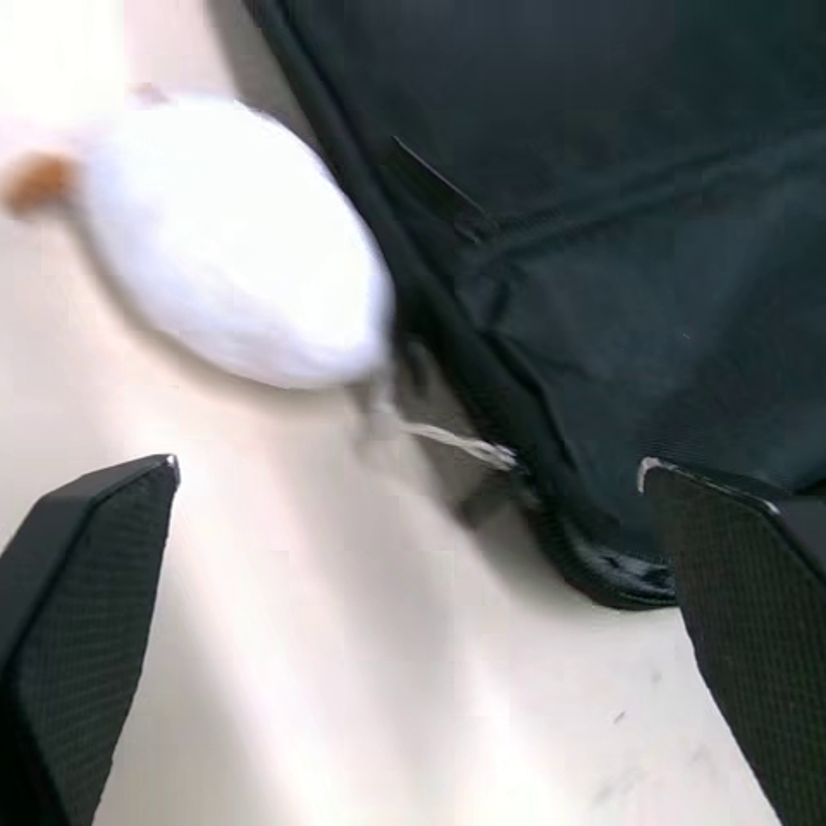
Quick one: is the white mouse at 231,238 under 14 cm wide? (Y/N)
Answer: Y
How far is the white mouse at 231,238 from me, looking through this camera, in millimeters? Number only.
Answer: 165
